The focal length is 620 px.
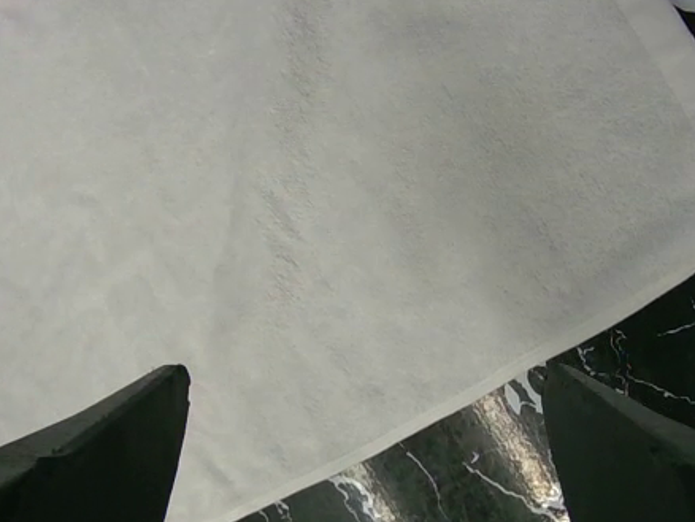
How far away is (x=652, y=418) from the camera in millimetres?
103

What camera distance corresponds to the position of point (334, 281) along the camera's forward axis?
326 mm

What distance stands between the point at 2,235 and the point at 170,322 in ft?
0.51

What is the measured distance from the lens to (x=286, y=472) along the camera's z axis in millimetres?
366

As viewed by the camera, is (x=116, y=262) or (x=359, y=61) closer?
(x=359, y=61)

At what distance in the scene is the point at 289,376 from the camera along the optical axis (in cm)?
34.9

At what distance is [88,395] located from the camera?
1.422ft

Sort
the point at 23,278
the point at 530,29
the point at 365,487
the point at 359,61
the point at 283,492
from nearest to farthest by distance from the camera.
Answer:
1. the point at 530,29
2. the point at 359,61
3. the point at 365,487
4. the point at 283,492
5. the point at 23,278

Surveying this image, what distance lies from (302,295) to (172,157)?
11.0 cm

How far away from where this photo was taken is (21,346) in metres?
0.46

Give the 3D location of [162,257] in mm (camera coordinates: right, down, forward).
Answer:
(-110, -2, 376)

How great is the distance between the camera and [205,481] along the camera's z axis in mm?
396

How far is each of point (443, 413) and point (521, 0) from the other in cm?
19.5

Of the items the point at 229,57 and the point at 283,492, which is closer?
the point at 229,57

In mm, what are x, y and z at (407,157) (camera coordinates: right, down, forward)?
(28, -48, 296)

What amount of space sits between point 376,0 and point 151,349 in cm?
24.7

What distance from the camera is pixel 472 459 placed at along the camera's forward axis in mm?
313

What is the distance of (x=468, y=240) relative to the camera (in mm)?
291

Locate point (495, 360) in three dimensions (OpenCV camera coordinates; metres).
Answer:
(0.072, 0.048, 0.296)

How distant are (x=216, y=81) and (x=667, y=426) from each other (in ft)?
0.96

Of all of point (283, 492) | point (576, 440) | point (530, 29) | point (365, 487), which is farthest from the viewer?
point (283, 492)

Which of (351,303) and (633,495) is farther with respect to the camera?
(351,303)

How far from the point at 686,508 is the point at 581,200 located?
0.663 feet
